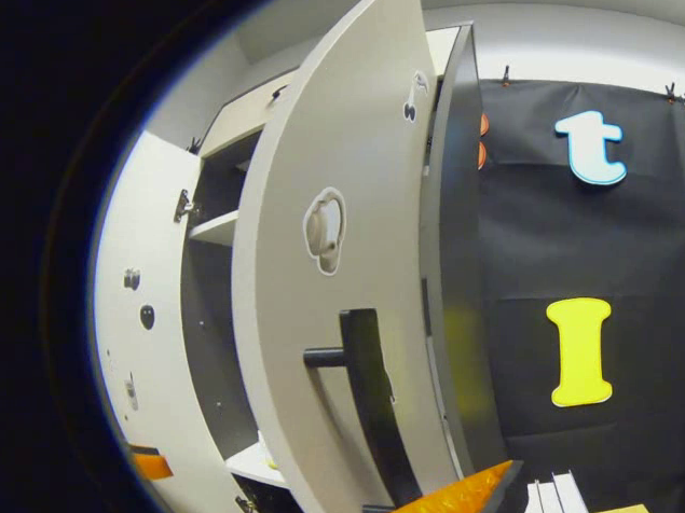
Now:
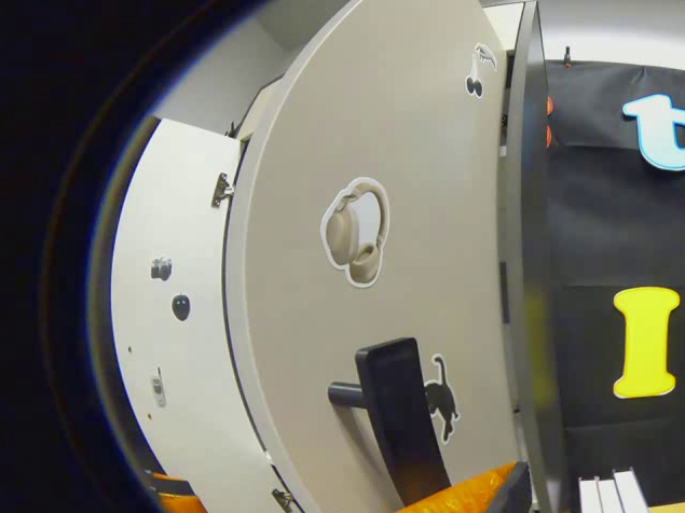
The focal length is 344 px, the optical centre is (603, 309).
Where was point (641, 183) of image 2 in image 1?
[571, 198]
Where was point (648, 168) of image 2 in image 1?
[578, 183]
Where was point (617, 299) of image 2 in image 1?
[550, 310]
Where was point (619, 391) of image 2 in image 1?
[558, 400]
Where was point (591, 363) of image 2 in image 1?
[527, 374]
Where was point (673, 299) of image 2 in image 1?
[605, 308]
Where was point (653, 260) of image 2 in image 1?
[584, 272]
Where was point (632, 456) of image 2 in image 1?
[578, 462]
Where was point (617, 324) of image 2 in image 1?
[551, 335]
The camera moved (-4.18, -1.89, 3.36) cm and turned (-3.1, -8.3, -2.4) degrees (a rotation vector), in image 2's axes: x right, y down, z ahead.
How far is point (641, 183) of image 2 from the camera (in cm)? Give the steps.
Match in image 1: (571, 198)
Lens distortion: too large to triangulate
Depth ~ 79.0 cm
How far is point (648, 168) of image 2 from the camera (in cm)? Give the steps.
Match in image 1: (578, 183)
Lens distortion: too large to triangulate
Depth ~ 79.1 cm
